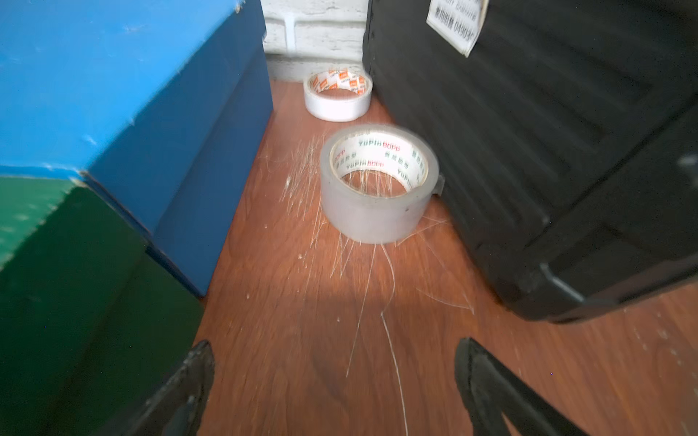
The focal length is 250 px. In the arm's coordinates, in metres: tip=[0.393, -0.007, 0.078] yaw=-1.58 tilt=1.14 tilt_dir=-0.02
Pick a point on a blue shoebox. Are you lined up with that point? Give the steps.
Blue shoebox: at (113, 95)
Going straight down, the gripper lands at: (337, 379)
Gap right in the picture ~ -0.105 m
Gap up in the picture ~ 0.088 m
Picture right, in the arm's axes = (cos(yaw), sin(yaw)) = (cos(-1.58), sin(-1.58)) = (-0.009, -1.000)
Picture up, in the arm's axes = (-sin(yaw), cos(yaw)) = (1.000, -0.009)
Move = gap right * picture right + gap up * picture up = -0.105 * (-0.009, -1.000) + 0.088 * (1.000, -0.009) = (0.089, 0.104) m
Target = tip + move = (0.393, -0.007) + (0.089, 0.104) = (0.482, 0.097) m
Length of the move = sqrt(0.089**2 + 0.104**2) = 0.137 m
Lined up (within 0.02 m)? 0.137 >= 0.02, so no
